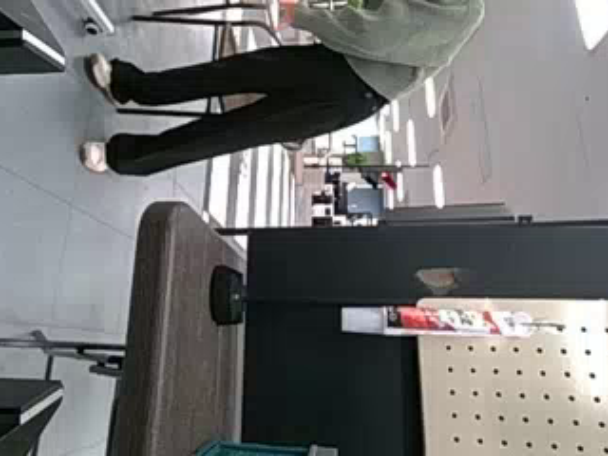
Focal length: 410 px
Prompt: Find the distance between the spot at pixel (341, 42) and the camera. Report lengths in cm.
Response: roughly 112 cm

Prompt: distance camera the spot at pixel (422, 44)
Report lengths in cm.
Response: roughly 111 cm

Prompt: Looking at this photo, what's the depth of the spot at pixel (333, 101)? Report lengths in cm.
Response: roughly 122 cm

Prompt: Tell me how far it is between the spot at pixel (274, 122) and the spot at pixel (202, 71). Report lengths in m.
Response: roughly 0.33 m

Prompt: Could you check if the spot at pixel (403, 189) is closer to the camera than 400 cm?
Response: no

